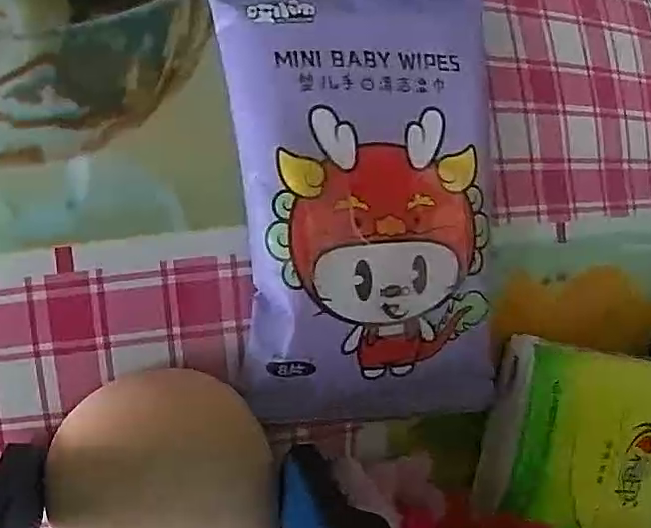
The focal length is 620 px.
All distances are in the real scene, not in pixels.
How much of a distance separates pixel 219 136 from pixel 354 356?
0.052 metres

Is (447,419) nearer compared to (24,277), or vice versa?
(24,277)

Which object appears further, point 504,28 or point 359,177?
point 504,28

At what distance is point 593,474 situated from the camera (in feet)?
0.421

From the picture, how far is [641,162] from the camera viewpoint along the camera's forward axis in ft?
0.553

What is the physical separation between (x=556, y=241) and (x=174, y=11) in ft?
0.357

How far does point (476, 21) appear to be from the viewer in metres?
0.128

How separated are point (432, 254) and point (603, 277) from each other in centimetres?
7.0

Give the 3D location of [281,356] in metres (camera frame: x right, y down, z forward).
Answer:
(-0.008, 0.018, 0.118)

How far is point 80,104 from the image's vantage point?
11.3 cm

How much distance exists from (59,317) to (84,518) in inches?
1.59

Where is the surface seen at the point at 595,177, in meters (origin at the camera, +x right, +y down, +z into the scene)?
(0.077, -0.024, 0.161)

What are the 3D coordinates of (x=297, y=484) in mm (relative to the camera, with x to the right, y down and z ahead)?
(-4, 40, 108)

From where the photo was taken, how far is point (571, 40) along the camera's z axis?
0.516 ft

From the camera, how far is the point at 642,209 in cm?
16.9

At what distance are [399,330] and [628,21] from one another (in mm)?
129

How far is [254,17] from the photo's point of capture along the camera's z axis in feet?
0.377

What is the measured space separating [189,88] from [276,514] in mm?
89

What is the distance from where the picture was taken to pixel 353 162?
119 mm

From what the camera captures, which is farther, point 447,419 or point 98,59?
point 447,419

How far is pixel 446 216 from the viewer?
4.96 inches
